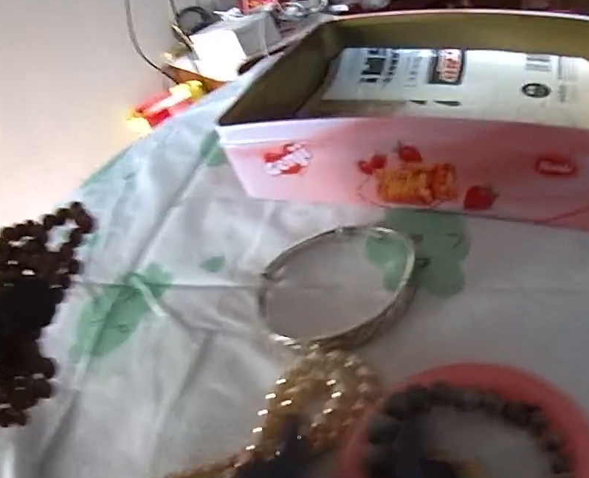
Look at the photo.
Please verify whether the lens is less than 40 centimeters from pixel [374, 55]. yep
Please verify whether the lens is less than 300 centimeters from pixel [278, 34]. yep
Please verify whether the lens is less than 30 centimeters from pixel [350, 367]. yep
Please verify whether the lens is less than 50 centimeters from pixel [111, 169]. yep
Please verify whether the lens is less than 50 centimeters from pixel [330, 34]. yep
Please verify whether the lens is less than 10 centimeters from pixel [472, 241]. nope
